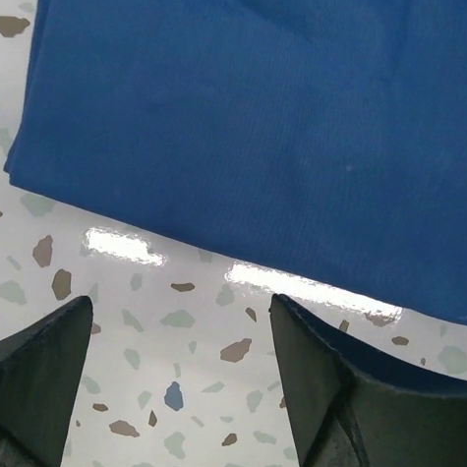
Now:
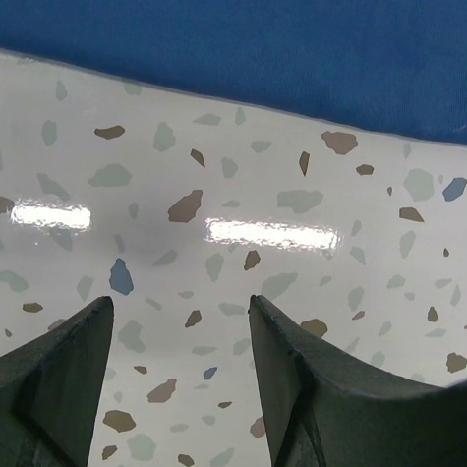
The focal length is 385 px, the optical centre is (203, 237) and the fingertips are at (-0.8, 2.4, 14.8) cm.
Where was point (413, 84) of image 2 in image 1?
[422, 276]
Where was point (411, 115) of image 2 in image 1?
[421, 300]
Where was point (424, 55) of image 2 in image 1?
[433, 255]
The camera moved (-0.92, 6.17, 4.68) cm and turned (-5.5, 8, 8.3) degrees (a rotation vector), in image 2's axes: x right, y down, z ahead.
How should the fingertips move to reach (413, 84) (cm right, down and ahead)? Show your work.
Match in image 1: (422, 276)
Lens distortion: small
Corrected for the turn = (422, 276) rotated by (5.5, -8, -8.3) degrees = (356, 212)
Parallax in y = 212 − 84 = 128 px
Pixels from centre = 212 − 237 = -25 px
Depth = (focal length × move down − pixels from centre × move ahead) ÷ parallax = (385 × 6.17 − (-25) × 4.68) ÷ 128 = (2375.45 − (-117)) ÷ 128 = 2492.45 ÷ 128 = 19.5 cm
Right of the camera ≈ 10.8 cm
Down from the camera ≈ -7.9 cm
Offset = (right, down, depth) − fingertips = (10.8, -7.9, 19.5) − (-0.8, 2.4, 14.8) = (11.6, -10.3, 4.7) cm
Between the fingers? no
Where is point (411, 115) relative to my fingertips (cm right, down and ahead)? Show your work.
Match in image 1: (421, 300)
Lens distortion: small
Corrected for the turn = (421, 300) rotated by (5.5, -8, -8.3) degrees = (357, 234)
Parallax in y = 234 − 115 = 119 px
Pixels from centre = 234 − 237 = -3 px
Depth = (focal length × move down − pixels from centre × move ahead) ÷ parallax = (385 × 6.17 − (-3) × 4.68) ÷ 119 = (2375.45 − (-14.04)) ÷ 119 = 2389.49 ÷ 119 = 20.1 cm
Right of the camera = (x − centre x) × depth ÷ focal length = (411 − 203) × 20.1 ÷ 385 = 10.9 cm
Down from the camera = (y − centre y) × depth ÷ focal length = (115 − 237) × 20.1 ÷ 385 = -6.4 cm
Offset = (right, down, depth) − fingertips = (10.9, -6.4, 20.1) − (-0.8, 2.4, 14.8) = (11.7, -8.8, 5.3) cm
Between the fingers? no
